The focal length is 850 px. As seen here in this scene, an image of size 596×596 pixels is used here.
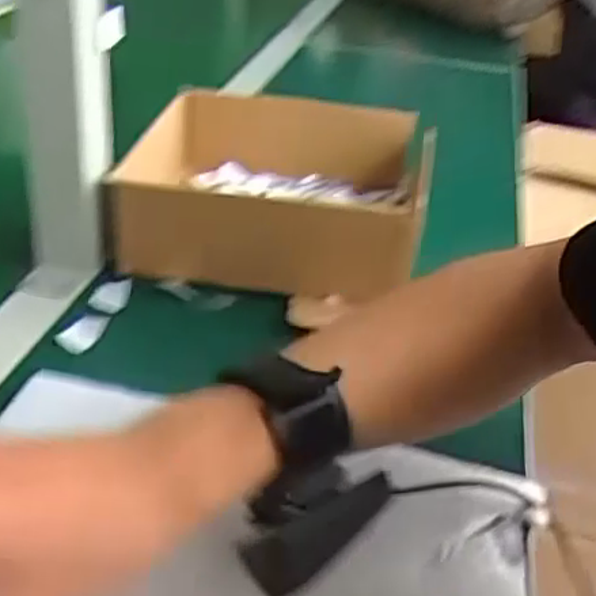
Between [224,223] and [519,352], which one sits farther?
[224,223]

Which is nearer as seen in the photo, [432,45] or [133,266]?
[133,266]

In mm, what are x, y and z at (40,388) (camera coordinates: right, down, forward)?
(-141, 50, 459)

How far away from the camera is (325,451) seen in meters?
0.34

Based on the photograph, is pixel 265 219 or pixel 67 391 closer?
pixel 67 391

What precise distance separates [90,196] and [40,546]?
1.031 ft

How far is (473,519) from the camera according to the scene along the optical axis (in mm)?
409

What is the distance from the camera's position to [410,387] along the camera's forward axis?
0.37 meters

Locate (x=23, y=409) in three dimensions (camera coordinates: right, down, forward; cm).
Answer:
(-14.7, 6.0, 45.0)

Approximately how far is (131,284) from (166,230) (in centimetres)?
4.4

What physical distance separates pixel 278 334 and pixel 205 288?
3.00 inches

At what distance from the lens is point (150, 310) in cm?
56.0

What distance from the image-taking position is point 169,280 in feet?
1.91

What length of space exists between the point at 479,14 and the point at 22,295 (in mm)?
955

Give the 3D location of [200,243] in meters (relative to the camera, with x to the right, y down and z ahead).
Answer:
(-0.065, -0.036, 0.559)

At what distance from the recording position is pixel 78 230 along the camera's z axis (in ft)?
1.84

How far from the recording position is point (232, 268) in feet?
1.88

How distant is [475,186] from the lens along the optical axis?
1.08m

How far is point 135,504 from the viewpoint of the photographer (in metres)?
0.29

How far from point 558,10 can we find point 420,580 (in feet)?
3.63

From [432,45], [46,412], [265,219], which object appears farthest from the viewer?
[432,45]

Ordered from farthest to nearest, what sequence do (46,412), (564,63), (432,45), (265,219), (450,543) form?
(564,63) → (432,45) → (265,219) → (46,412) → (450,543)

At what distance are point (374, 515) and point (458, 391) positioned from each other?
0.07 m
